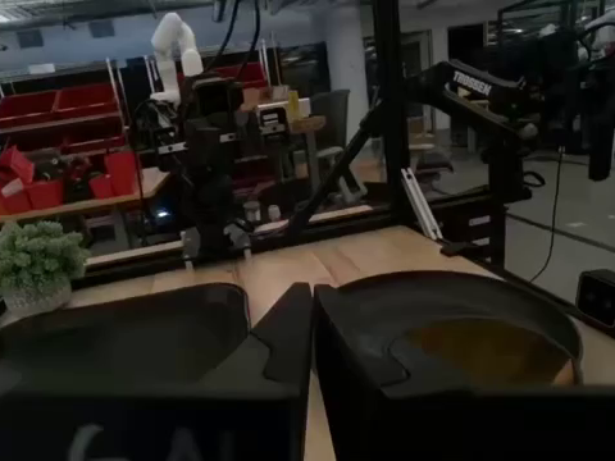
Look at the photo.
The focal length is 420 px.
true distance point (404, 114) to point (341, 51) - 4057 millimeters
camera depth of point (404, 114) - 755 millimeters
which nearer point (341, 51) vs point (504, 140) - point (504, 140)
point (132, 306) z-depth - 547 millimeters
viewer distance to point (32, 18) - 3710 millimeters
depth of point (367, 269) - 637 millimeters
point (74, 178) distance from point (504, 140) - 1861 millimeters
